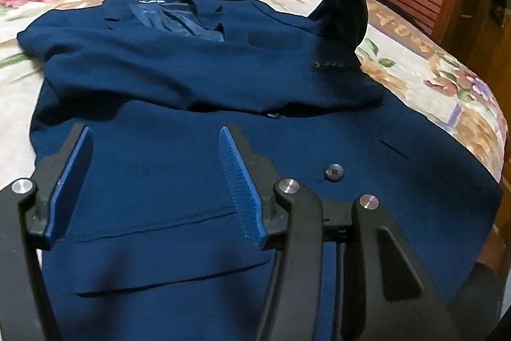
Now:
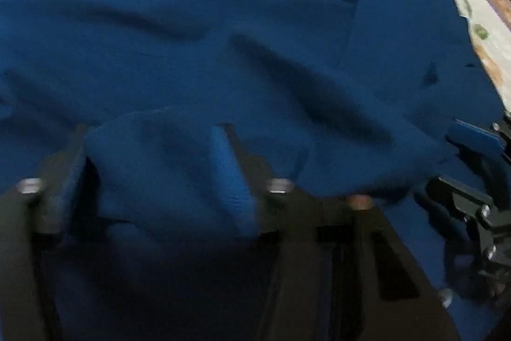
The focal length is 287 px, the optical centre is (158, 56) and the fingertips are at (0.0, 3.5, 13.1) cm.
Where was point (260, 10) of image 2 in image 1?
[197, 48]
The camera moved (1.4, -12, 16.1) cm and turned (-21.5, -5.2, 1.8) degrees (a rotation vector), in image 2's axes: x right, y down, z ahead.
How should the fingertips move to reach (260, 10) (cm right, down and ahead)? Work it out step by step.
Same point in image 1: (197, 48)
Lens distortion: small
Corrected for the turn = (197, 48) rotated by (21.5, 5.2, -1.8) degrees = (227, -70)
Shift in y = -70 - 10 = -80 px
Pixels from centre = -70 - 56 = -126 px
Depth = (focal length * move down - pixels from centre * move ahead) / shift = (287 * (-12) - (-126) * 16.1) / (-80) = (-3444 - (-2028.6)) / (-80) = -1415.4 / (-80) = 17.7 cm
Right of the camera ≈ 6.6 cm
Down from the camera ≈ -3.0 cm
From the fingertips = (right, down, depth) - fingertips = (6.6, -3.0, 17.7) - (0.0, 3.5, 13.1) = (6.6, -6.5, 4.6) cm
Would closing now pinch that exact spot? no
